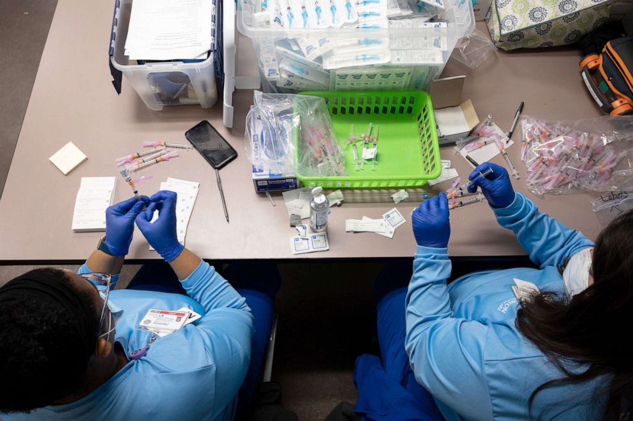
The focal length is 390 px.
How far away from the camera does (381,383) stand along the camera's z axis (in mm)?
1152

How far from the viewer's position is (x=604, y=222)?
120 centimetres

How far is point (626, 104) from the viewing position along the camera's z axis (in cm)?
129

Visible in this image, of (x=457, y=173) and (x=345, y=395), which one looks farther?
(x=345, y=395)

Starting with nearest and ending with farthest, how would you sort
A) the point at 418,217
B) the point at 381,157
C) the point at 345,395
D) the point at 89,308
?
1. the point at 89,308
2. the point at 418,217
3. the point at 381,157
4. the point at 345,395

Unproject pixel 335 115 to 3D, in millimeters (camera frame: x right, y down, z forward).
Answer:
(67, -338, 1398)

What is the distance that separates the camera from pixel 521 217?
1126 millimetres

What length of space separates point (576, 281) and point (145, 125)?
4.39ft

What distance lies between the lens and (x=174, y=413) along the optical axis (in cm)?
85

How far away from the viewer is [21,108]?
234 centimetres

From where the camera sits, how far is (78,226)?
1163 millimetres

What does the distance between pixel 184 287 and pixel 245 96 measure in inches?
27.4

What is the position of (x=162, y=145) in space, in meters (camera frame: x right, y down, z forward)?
(-0.51, -0.21, 1.29)

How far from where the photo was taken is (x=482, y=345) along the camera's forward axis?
86cm

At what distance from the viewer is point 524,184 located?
126 cm

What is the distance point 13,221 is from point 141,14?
749 mm

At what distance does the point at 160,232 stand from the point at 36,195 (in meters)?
0.46

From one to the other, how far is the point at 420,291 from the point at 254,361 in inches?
22.5

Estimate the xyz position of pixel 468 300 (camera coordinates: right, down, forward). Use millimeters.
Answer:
(418, 248, 1075)

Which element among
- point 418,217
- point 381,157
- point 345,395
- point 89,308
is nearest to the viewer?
point 89,308

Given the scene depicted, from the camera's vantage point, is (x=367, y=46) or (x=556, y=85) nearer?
(x=367, y=46)

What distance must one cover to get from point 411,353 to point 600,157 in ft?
2.98

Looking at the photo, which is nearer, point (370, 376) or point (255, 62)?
point (370, 376)
